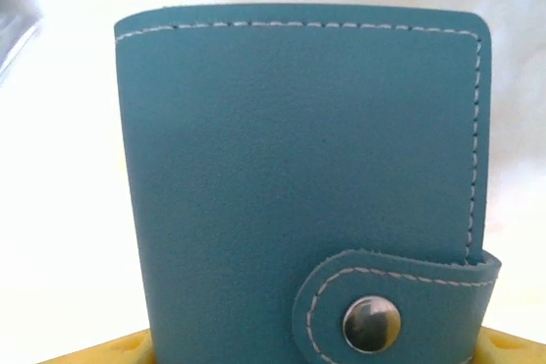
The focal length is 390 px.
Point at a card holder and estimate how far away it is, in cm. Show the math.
Position in the image: (305, 176)
Endpoints: (134, 225), (485, 211)
Size in pixels = √((485 − 134)² + (225 − 211)²) = 351 px
True size ≈ 6.0 cm
Distance from the camera = focal length × true size ÷ size in pixels = 390 × 6.0 ÷ 351 = 6.7 cm
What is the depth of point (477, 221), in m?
0.065
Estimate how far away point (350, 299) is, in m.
0.062
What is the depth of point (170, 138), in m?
0.060
